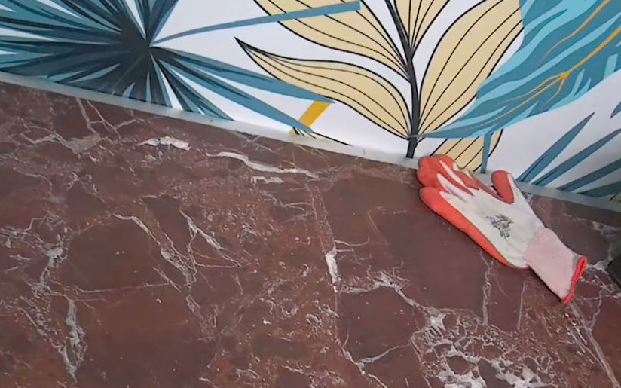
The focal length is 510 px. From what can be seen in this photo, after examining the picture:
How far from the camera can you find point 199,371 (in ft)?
1.331

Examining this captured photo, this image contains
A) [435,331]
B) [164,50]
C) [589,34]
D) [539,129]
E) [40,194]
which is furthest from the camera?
[539,129]

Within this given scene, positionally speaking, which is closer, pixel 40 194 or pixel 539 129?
pixel 40 194

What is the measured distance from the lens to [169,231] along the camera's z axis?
0.486 metres

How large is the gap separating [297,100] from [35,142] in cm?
30.2

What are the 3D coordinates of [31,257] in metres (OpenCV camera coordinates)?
(-0.246, 0.050, 0.413)

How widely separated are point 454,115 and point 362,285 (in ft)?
0.863

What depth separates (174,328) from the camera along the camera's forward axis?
0.423 m

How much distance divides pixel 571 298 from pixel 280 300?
36.3 centimetres

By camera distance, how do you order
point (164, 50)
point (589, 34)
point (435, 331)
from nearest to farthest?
1. point (435, 331)
2. point (164, 50)
3. point (589, 34)

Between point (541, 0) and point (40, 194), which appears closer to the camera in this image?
point (40, 194)

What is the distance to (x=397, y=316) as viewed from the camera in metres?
0.524

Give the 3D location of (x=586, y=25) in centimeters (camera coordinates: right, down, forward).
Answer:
(28.4, -15.8, 63.2)

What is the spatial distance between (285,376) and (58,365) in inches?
7.60

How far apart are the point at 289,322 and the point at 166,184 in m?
0.186

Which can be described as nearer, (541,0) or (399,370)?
(399,370)

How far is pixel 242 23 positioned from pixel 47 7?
0.201 metres

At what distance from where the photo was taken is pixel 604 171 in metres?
0.786

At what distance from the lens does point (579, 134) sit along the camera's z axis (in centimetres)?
73.5

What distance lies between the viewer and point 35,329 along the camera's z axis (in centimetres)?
37.5

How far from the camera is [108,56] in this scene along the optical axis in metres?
0.566

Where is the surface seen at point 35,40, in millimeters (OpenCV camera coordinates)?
(-297, -154, 542)

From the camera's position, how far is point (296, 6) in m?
0.566
